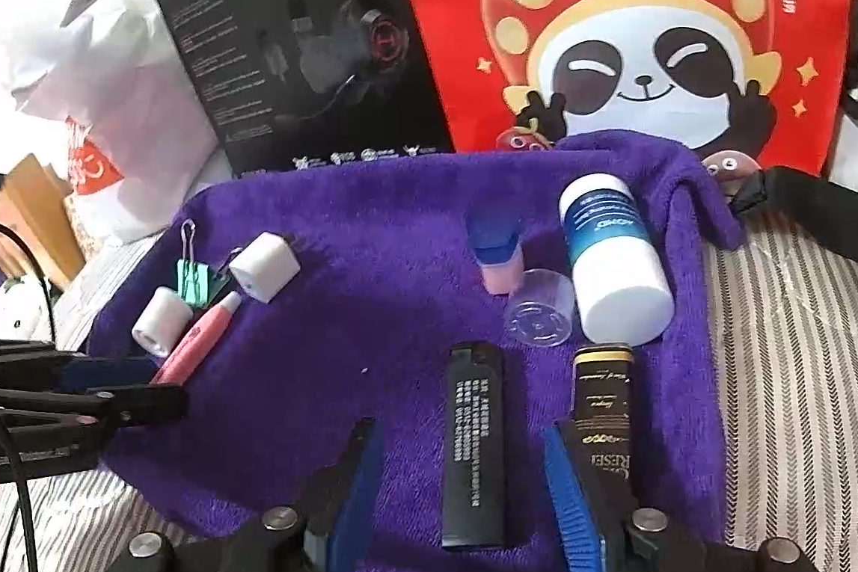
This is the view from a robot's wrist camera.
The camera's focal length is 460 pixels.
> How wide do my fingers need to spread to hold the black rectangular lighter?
It measures about 20 millimeters.
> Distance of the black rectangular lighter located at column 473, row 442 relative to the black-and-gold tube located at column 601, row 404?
My estimate is 45 millimeters.
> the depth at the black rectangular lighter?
About 151 millimeters from the camera.
